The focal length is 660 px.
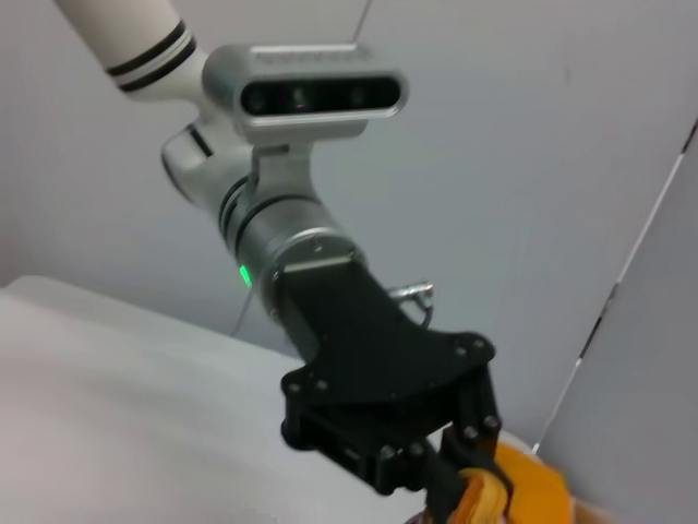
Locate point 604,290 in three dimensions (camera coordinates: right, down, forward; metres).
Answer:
(0.319, 0.035, 0.854)

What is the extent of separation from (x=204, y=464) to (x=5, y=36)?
0.471m

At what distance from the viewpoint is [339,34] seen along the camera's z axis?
28.18 inches

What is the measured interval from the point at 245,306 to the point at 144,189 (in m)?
0.172

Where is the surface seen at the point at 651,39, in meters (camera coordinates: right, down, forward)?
(0.343, -0.260, 0.775)

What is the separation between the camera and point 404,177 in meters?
0.771

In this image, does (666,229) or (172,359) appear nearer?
(172,359)

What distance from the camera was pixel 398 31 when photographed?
0.726 m

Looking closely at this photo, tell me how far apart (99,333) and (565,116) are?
0.566 metres

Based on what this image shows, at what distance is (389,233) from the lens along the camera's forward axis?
786 mm

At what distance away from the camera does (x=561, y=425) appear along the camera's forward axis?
87.6cm

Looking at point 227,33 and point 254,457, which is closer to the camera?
point 254,457

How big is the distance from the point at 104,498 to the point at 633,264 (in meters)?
0.677

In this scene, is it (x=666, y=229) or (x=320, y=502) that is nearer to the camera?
(x=320, y=502)

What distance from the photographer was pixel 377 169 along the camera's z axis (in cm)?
76.4

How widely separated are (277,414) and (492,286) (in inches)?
13.39

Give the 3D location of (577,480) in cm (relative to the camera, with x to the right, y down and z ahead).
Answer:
(27.0, 26.6, 81.5)

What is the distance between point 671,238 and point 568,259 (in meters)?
0.118

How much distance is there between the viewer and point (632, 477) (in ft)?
2.408

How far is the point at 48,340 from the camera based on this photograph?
0.569m

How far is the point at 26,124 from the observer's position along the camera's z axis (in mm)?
683
